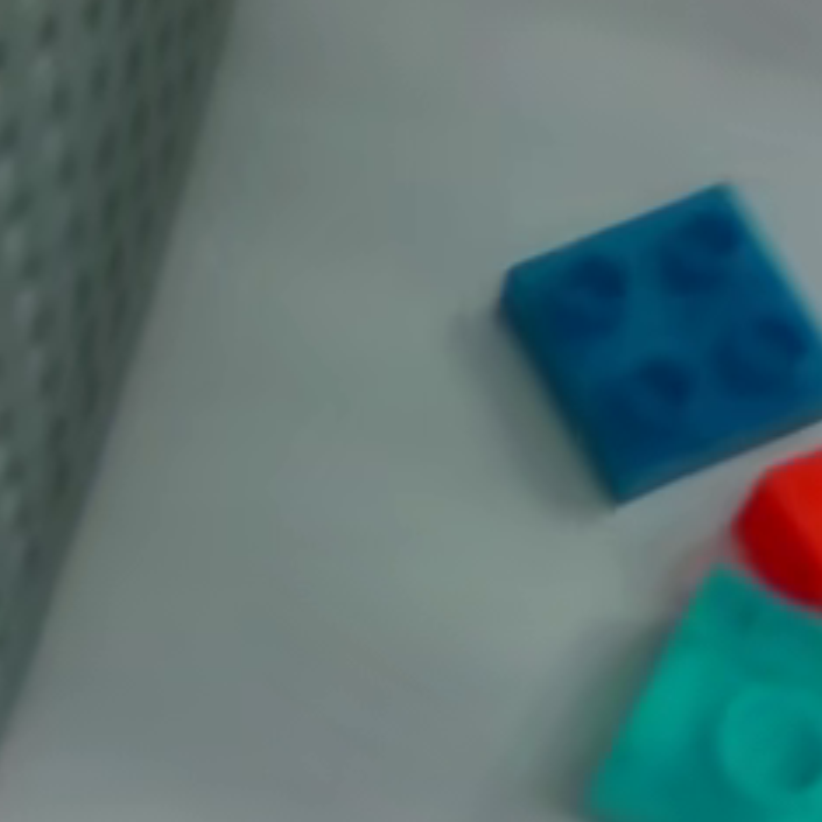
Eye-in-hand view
**Question:** Judging by the image, how wide do you think the blue block at 666,327 is in centimeters? Answer in a sentence.
**Answer:** In reality, the blue block at 666,327 is 3.1 centimeters wide.

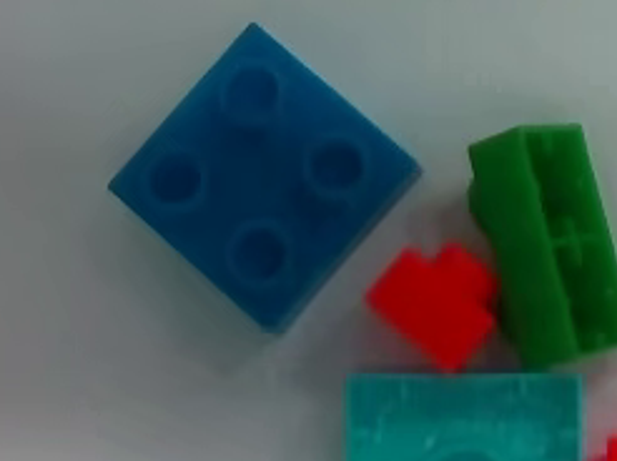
**Question:** Judging by the image, how wide do you think the green block at 535,194 is in centimeters? Answer in a sentence.
**Answer:** In reality, the green block at 535,194 is 1.6 centimeters wide.

